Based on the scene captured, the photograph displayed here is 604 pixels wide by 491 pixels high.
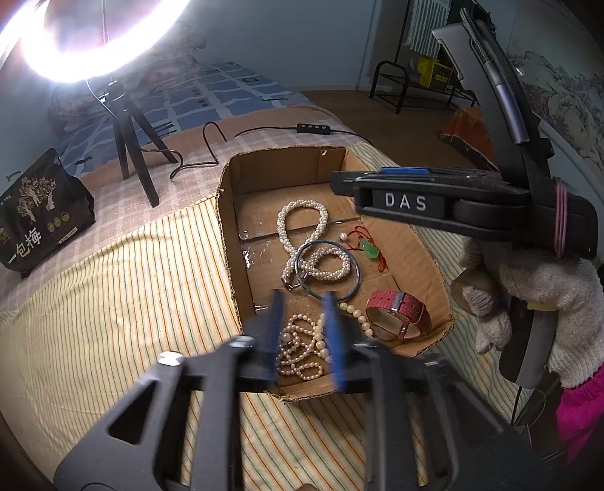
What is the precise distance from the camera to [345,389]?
0.064 metres

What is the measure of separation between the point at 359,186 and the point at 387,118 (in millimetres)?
1637

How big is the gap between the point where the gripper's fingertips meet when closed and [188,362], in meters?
0.075

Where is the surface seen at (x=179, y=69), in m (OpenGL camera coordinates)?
(-0.537, 0.735, -0.706)

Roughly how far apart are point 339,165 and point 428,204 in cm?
25.2

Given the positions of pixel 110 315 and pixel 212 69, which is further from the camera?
pixel 212 69

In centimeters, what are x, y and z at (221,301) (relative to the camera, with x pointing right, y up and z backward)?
(-8.2, -6.4, -22.0)

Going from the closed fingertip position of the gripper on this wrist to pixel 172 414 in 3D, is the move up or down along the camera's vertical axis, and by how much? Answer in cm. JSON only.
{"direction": "down", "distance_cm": 1.7}

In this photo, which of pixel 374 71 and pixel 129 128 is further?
pixel 374 71

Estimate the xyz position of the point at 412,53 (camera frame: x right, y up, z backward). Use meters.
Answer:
(1.074, 1.804, -1.539)

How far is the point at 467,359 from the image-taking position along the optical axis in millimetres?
191

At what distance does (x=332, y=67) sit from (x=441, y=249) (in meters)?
1.889

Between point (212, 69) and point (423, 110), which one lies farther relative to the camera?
point (423, 110)

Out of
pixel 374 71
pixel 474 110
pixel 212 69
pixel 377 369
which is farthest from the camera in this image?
pixel 374 71

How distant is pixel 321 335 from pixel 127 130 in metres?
0.360

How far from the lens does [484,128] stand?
1.005 metres

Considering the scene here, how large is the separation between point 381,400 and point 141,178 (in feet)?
1.231

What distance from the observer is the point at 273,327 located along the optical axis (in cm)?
9.2

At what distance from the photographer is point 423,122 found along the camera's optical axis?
1508 mm

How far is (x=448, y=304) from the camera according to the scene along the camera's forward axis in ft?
0.562

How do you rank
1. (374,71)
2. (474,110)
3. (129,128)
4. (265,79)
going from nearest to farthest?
(129,128) < (265,79) < (474,110) < (374,71)

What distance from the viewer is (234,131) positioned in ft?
1.425

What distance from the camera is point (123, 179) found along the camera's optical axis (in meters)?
0.331

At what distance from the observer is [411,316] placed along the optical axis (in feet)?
0.532

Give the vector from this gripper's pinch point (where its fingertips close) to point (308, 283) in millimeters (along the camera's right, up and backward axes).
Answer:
(6, -12, -107)

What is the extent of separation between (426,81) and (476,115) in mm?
665

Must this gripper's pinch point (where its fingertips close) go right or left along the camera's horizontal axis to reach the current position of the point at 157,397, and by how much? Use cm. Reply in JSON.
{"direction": "left", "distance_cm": 4.5}
